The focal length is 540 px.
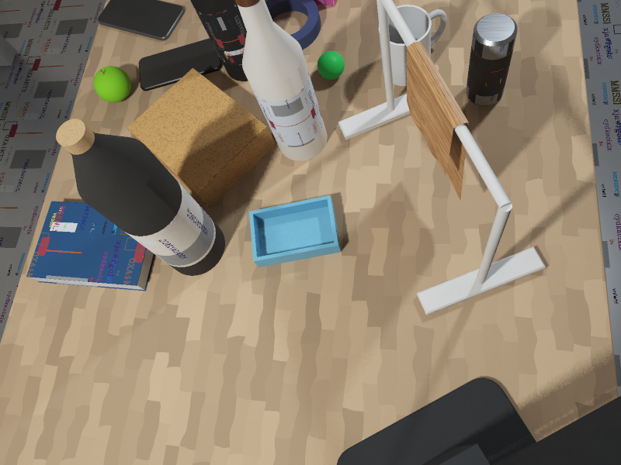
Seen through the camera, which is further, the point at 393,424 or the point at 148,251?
the point at 148,251

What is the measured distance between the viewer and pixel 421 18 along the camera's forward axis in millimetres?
774

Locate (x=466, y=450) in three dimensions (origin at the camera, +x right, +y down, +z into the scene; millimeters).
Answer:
(108, 150, 369)

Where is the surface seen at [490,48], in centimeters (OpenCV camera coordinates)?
(22.6, -23.1, 67.0)

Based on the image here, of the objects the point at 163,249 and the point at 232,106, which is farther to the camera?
the point at 232,106

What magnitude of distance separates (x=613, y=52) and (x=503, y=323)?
3.873ft

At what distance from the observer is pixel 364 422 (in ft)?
2.139

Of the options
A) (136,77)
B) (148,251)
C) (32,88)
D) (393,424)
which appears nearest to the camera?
(393,424)

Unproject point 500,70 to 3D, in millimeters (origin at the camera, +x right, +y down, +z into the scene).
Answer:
(251, -215, 709)

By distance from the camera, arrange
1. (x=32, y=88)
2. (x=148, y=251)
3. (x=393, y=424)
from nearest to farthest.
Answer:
(x=393, y=424), (x=148, y=251), (x=32, y=88)

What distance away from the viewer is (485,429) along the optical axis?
61.5cm

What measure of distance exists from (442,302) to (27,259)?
631mm

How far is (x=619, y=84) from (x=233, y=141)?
118.0cm

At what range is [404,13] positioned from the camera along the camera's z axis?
779 millimetres

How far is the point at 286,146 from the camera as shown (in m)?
0.779

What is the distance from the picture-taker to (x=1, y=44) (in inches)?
73.47

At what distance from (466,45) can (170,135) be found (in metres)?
0.476

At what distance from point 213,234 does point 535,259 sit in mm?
422

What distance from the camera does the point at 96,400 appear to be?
728 millimetres

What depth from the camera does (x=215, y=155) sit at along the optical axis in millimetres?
778

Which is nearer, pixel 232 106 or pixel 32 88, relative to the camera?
pixel 232 106

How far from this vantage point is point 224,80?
2.940 feet

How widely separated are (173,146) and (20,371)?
1.284ft
